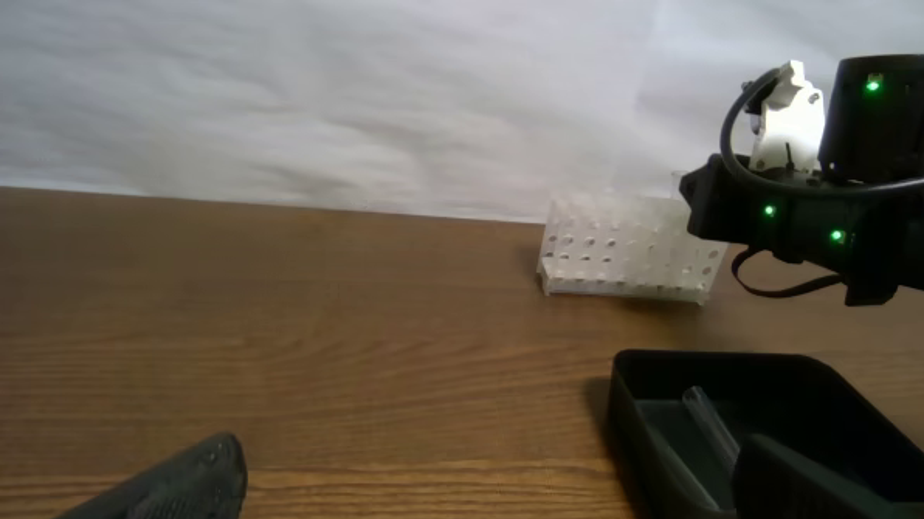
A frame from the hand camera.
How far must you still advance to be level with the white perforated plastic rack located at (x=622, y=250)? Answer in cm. 38.7 centimetres.
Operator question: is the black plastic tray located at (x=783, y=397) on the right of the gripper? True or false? True.
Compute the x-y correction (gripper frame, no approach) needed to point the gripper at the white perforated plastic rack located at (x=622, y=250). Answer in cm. Right by 10.8 centimetres; down by 11.8 centimetres.
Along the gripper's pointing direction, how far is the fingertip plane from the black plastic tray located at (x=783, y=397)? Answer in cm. 25.7 centimetres.
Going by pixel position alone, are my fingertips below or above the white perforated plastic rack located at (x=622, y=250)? Below.
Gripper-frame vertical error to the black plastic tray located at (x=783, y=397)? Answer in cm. Down by 18.7 centimetres.
